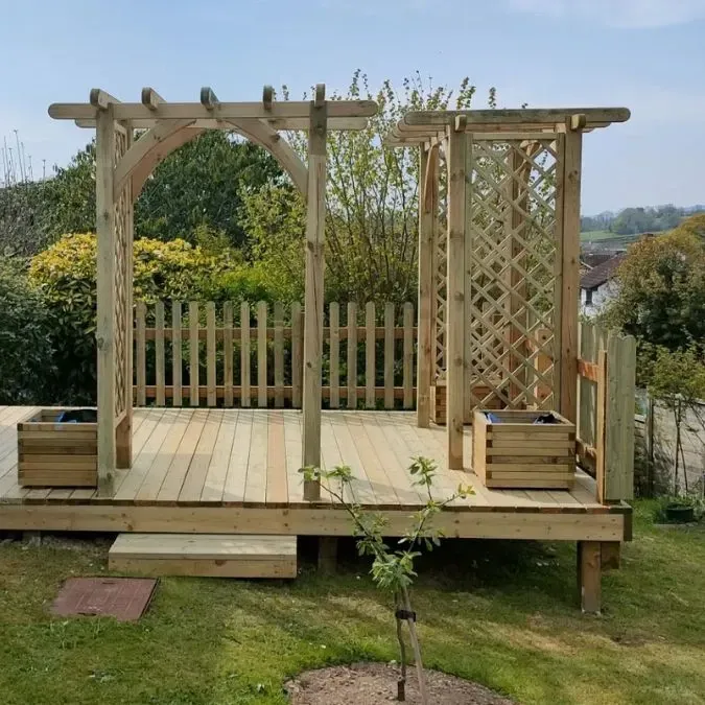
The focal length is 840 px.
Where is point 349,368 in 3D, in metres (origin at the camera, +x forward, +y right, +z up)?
(8.62, -0.03, -0.16)

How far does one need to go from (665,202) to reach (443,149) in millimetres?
43173

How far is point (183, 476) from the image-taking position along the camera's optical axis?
18.1 feet

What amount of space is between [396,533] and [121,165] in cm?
272

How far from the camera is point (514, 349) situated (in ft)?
20.2

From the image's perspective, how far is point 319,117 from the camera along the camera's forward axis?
191 inches

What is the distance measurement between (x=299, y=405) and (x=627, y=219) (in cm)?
4327

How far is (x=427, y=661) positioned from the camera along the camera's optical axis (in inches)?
157

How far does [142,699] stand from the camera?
343 cm

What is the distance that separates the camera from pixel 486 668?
3980 millimetres

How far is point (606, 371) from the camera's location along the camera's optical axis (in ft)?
15.8

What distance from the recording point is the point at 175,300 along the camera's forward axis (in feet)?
31.9

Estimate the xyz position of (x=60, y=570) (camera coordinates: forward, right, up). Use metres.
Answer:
(4.76, -1.65, -1.23)

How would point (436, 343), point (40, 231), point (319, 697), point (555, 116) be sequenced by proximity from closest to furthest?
point (319, 697), point (555, 116), point (436, 343), point (40, 231)

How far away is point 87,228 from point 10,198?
4394 millimetres

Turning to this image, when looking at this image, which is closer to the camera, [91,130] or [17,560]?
[17,560]

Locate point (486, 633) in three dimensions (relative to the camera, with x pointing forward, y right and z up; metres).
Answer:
(4.48, 0.71, -1.49)

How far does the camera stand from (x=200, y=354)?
9.56 m

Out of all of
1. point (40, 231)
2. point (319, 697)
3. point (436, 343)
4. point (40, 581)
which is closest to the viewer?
point (319, 697)

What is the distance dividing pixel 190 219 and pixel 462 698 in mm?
21796

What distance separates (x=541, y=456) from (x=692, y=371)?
11.4ft

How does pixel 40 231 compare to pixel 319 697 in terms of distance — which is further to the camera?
pixel 40 231

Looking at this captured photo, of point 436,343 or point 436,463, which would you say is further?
point 436,343
